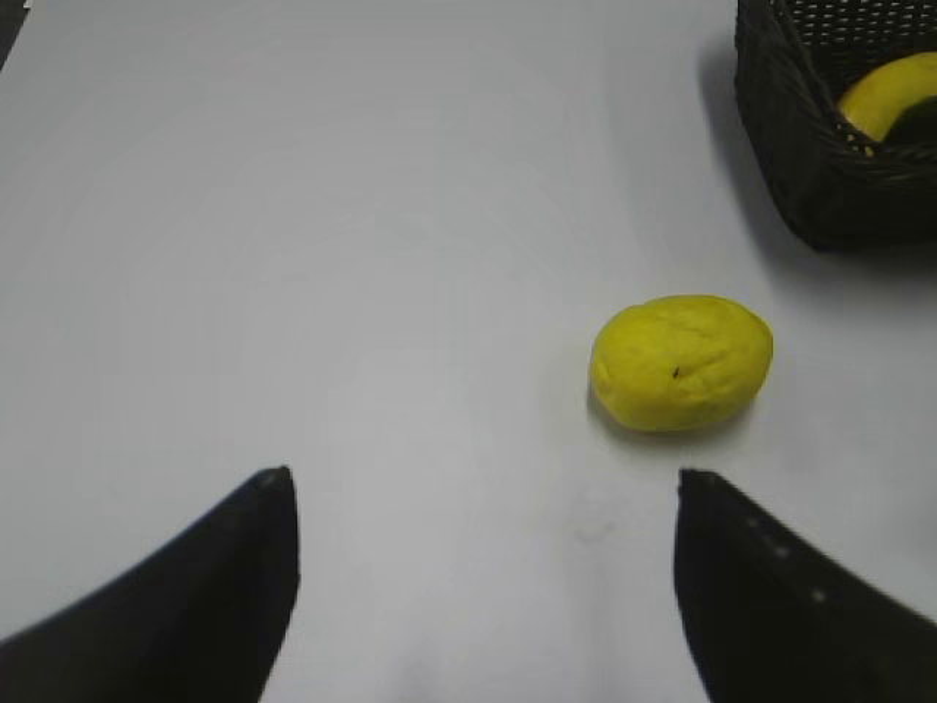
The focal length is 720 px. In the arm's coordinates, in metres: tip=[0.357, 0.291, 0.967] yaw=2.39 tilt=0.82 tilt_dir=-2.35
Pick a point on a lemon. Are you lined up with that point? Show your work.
Lemon: at (681, 361)
Where the gripper would land if it went straight down: (459, 626)
Gap right in the picture ≈ 0.093 m
Gap up in the picture ≈ 0.104 m
Picture right, in the arm's axes = (cos(yaw), sin(yaw)) = (cos(2.39), sin(2.39)) = (-0.731, 0.683)
Picture up, in the arm's axes = (-sin(yaw), cos(yaw)) = (-0.683, -0.731)
Move = gap right × picture right + gap up × picture up = 0.093 × (-0.731, 0.683) + 0.104 × (-0.683, -0.731) = (-0.139, -0.013) m
Goal = tip + move = (0.357, 0.291) + (-0.139, -0.013) = (0.218, 0.278) m
Length of the move = √((-0.139)² + (-0.013)²) = 0.140 m
Lined up (within 0.02 m)? 0.140 ≥ 0.02, so no
